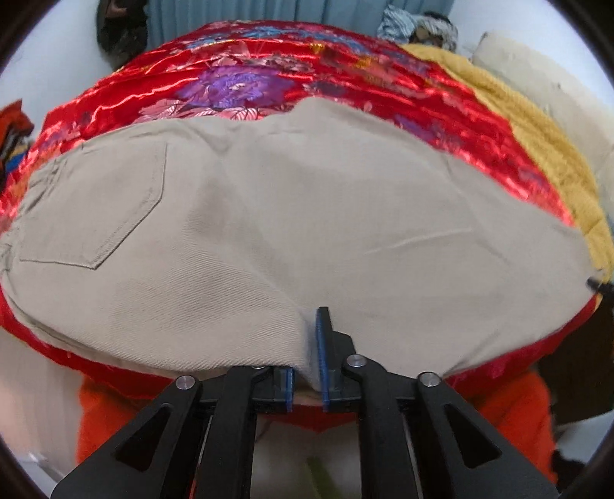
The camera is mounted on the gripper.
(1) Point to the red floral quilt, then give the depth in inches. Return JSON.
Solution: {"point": [237, 84], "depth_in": 11.4}
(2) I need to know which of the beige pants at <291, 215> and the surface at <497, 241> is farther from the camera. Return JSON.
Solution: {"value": "surface at <497, 241>"}
